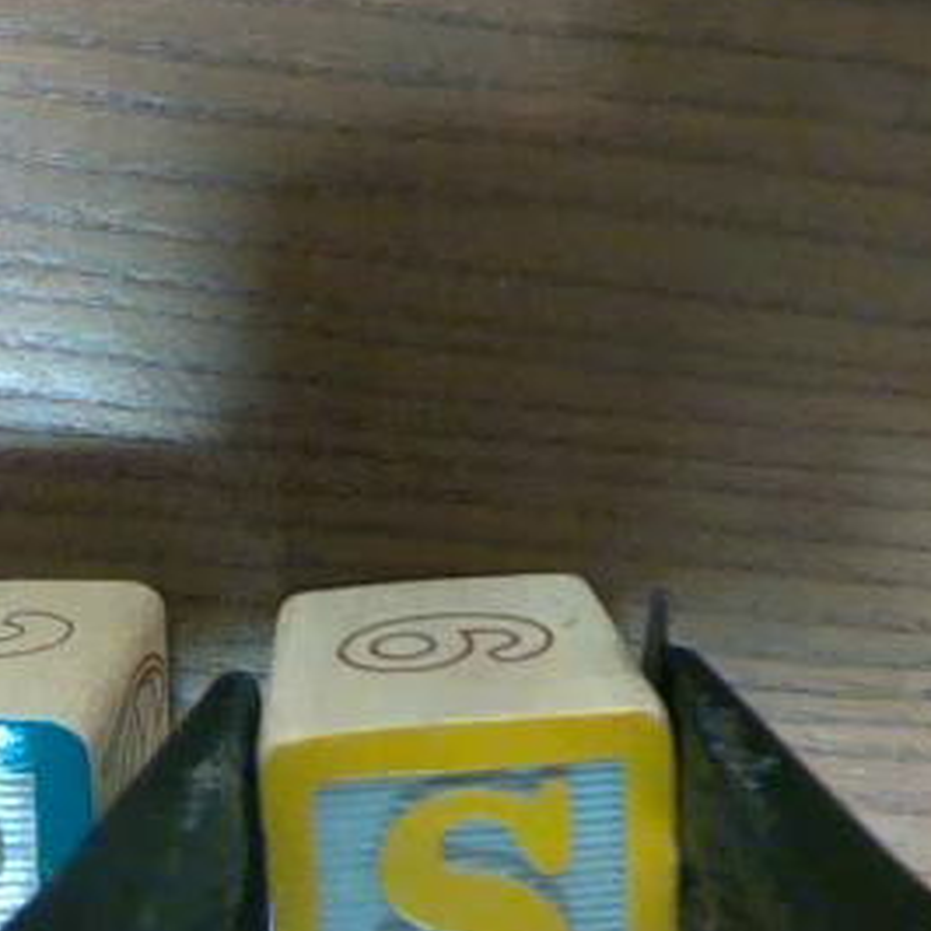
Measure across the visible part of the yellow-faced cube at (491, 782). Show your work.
Actual span: about 2.9 cm
Opposite edges: (264, 782), (673, 782)
Span in pixels = 673 - 264 = 409 px
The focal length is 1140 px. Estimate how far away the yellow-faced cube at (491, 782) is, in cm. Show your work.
Distance from the camera = focal length * actual span / span in pixels = 1140 * 2.9 / 409 = 8.1 cm
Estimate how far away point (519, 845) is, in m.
0.080
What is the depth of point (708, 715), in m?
0.081
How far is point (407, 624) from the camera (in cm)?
9.8
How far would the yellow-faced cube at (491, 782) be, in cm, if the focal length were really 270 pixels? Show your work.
Distance from the camera = focal length * actual span / span in pixels = 270 * 2.9 / 409 = 1.9 cm
